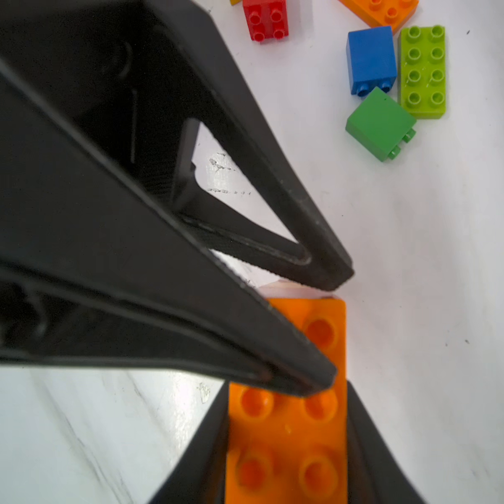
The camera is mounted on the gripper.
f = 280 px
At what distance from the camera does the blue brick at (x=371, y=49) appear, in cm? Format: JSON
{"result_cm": 20.5}
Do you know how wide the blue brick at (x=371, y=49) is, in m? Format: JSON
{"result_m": 0.033}
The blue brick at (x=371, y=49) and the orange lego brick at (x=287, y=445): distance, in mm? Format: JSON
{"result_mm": 231}
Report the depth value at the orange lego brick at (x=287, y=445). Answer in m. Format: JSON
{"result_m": 0.069}
